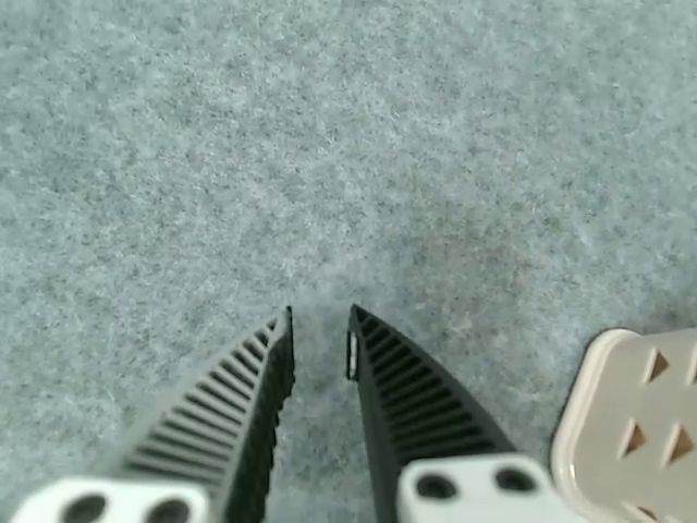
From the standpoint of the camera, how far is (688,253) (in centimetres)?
19.1

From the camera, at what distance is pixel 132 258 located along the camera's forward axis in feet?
0.50

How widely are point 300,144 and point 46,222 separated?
0.271ft

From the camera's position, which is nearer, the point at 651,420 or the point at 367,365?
the point at 367,365

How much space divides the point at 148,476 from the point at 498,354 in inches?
4.85

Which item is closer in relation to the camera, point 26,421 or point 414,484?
point 414,484

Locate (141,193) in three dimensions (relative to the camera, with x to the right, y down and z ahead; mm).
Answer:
(-65, -23, 156)

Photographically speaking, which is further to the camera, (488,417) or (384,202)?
(384,202)

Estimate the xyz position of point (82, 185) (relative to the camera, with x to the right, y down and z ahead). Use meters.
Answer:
(-0.082, -0.025, 0.153)

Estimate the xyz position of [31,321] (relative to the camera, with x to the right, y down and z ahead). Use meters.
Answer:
(-0.092, 0.016, 0.143)

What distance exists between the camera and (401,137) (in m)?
0.18

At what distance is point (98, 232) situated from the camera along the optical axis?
0.15m

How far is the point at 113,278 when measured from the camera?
0.15 metres

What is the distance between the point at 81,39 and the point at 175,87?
34mm

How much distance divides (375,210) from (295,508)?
0.10 meters

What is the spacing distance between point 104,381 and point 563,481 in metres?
0.14

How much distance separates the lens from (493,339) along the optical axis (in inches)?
6.66

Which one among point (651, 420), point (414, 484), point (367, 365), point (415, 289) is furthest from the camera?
point (415, 289)

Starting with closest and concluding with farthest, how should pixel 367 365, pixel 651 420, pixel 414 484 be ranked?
pixel 414 484 < pixel 367 365 < pixel 651 420

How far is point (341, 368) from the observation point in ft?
0.52

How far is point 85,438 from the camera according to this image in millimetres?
140

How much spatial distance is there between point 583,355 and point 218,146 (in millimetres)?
145

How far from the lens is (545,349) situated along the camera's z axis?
17.2 cm
